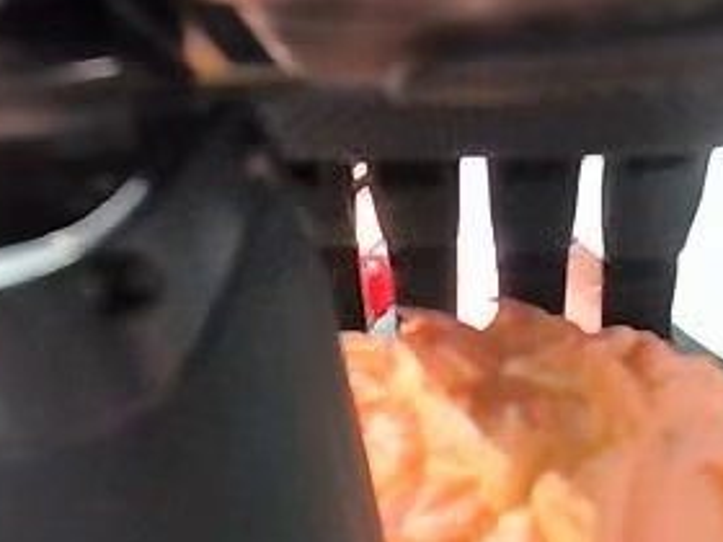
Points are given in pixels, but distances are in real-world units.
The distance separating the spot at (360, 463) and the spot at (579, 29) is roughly 3.9cm.
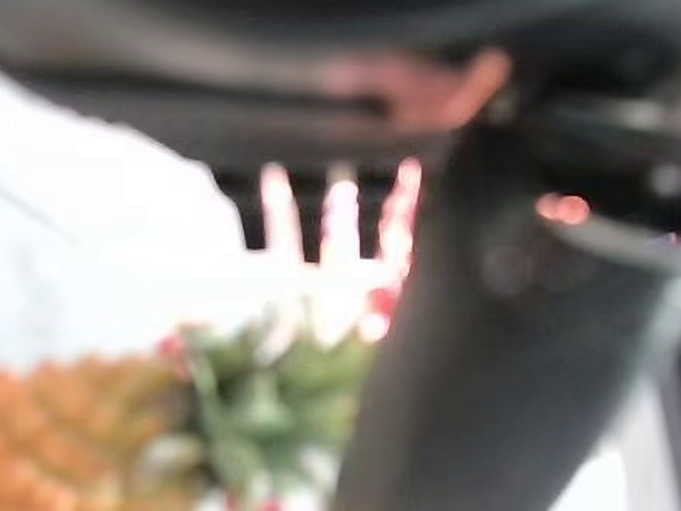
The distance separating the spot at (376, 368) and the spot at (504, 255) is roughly 2.8cm.
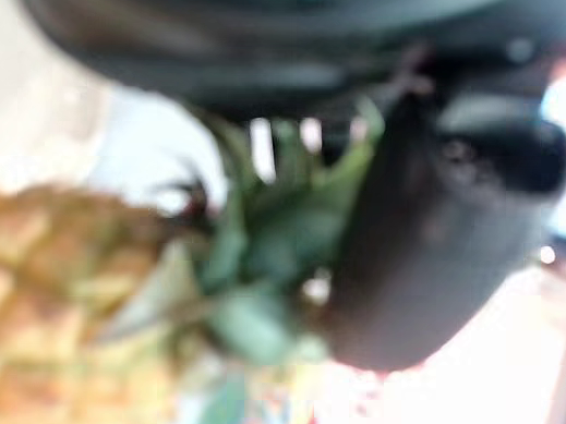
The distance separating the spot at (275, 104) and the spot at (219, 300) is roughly 4.3cm.
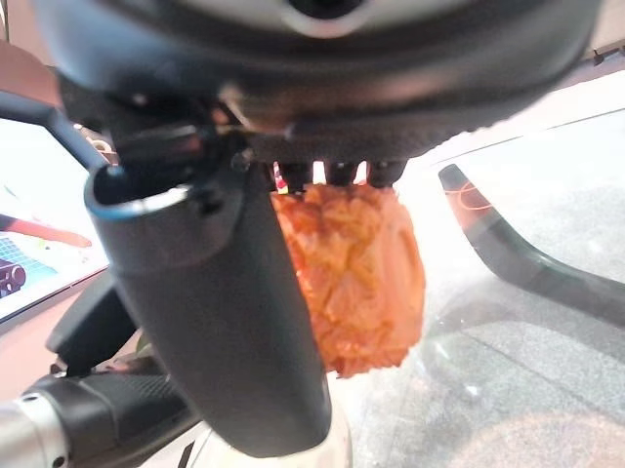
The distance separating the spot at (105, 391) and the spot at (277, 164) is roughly 16.6cm.
